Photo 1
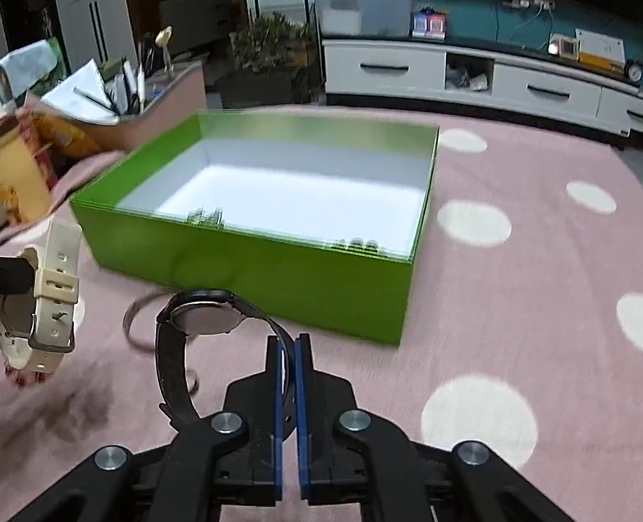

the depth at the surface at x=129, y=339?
Looks like 0.244 metres.
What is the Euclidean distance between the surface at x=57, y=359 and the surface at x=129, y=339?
Best guess: 0.092 metres.
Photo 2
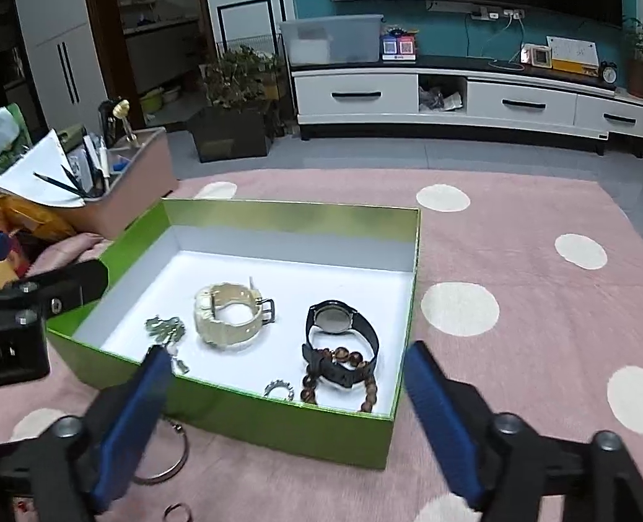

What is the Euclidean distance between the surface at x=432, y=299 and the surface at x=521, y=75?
About 1.664 metres.
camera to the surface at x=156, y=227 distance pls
Estimated at 0.388 metres.
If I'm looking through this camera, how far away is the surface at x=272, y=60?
Depth: 1.779 metres.
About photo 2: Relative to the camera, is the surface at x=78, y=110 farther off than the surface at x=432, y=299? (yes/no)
yes
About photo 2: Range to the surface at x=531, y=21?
The surface at x=531, y=21 sits about 1.502 metres away.
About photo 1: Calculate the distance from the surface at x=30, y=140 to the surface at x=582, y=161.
That's roughly 0.787 metres.
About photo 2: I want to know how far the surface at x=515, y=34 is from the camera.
1.579 metres from the camera.
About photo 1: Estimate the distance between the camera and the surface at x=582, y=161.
Depth: 0.440 metres.
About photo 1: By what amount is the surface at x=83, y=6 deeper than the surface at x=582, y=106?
Looks like 0.511 metres.
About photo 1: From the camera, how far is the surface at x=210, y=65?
I'd say 3.164 metres.
